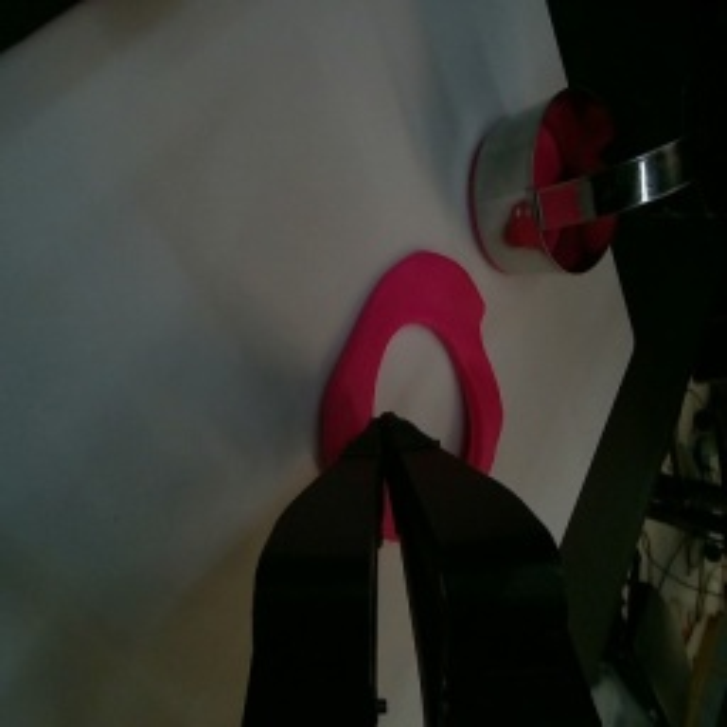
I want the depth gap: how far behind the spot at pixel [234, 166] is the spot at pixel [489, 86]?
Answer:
roughly 0.079 meters
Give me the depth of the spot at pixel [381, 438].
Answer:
roughly 0.127 meters
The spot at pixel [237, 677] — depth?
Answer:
roughly 0.150 meters
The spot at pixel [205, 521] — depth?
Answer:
roughly 0.145 meters
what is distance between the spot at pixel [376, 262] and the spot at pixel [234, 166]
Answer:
roughly 0.064 meters
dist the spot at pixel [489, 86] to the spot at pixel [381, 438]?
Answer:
roughly 0.171 meters
